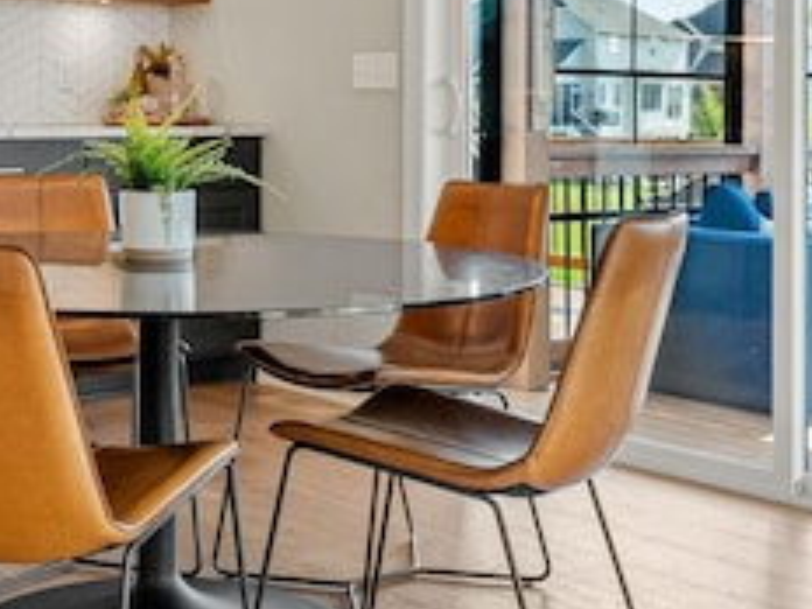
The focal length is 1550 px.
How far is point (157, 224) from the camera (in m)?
2.875
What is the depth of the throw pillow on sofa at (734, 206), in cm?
410.5
